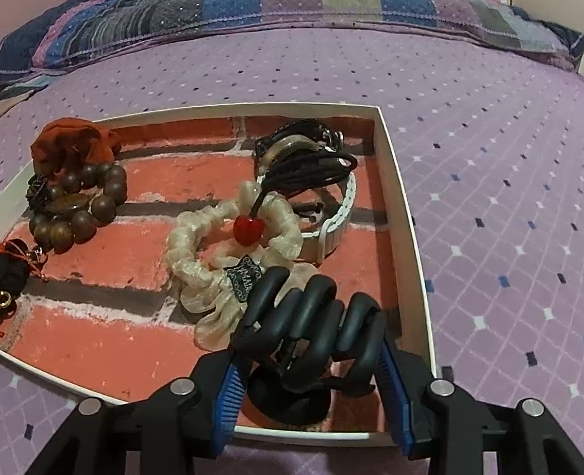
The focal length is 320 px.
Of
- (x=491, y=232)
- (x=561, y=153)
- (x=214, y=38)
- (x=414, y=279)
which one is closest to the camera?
(x=414, y=279)

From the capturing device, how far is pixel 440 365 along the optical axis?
13.1 cm

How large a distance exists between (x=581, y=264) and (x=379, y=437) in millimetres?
207

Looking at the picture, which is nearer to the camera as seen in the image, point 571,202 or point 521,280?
point 521,280

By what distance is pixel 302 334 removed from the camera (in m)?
0.09

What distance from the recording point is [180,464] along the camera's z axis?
4.9 centimetres

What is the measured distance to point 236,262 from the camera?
155mm

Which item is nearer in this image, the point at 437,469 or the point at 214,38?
the point at 437,469

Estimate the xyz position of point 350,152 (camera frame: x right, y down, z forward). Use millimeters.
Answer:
(48, -70, 256)

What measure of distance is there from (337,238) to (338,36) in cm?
64.6

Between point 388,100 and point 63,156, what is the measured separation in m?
0.35

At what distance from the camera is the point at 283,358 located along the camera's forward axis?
0.09 m

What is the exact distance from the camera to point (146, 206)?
220 millimetres

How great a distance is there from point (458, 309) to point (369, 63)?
44.6 centimetres

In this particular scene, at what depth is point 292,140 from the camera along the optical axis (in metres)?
0.19

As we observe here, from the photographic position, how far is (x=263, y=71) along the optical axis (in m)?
0.42

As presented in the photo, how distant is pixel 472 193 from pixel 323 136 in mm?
127

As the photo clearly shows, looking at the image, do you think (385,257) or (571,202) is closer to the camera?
(385,257)

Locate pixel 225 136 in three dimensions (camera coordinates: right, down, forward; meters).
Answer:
(-0.062, -0.093, 0.280)

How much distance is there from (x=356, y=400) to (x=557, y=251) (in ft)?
0.61

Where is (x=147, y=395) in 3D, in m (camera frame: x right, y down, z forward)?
(-0.069, 0.073, 0.126)

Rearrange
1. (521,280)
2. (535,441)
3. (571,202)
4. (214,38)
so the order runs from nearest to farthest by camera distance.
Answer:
(535,441) → (521,280) → (571,202) → (214,38)

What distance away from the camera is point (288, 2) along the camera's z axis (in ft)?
2.29
